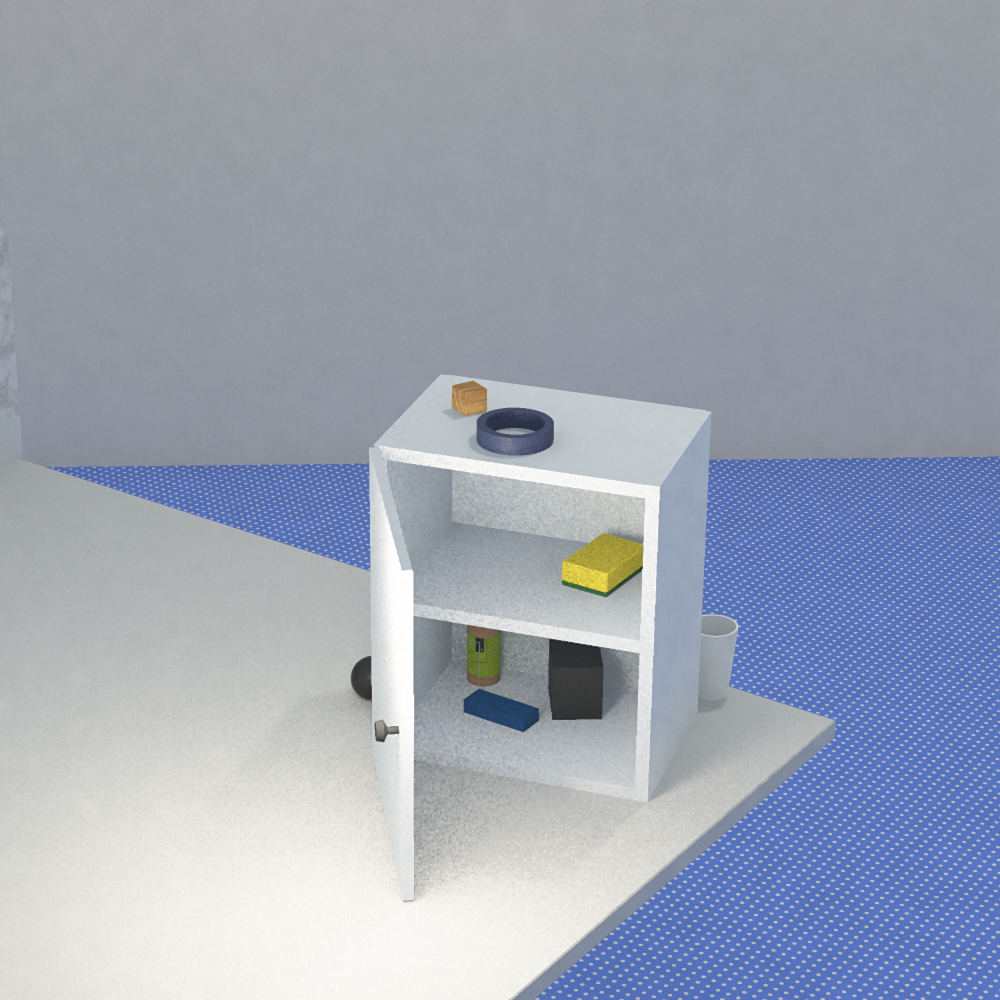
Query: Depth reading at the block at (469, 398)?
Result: 11.6 ft
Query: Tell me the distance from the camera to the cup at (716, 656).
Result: 12.3 ft
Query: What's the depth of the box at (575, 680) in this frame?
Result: 12.1 ft
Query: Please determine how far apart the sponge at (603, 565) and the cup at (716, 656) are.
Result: 0.9 ft
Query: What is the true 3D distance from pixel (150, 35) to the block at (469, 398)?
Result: 8.1 ft
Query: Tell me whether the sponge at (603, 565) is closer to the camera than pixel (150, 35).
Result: Yes
